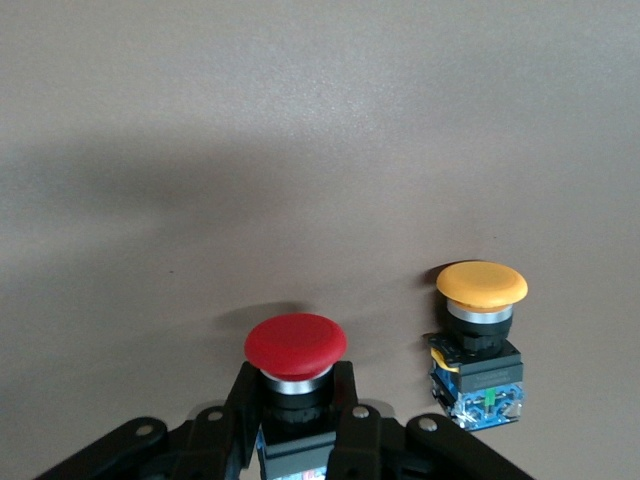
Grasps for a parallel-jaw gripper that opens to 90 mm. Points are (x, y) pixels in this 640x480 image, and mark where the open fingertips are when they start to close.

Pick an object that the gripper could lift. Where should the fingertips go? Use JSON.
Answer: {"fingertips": [[407, 349], [514, 328]]}

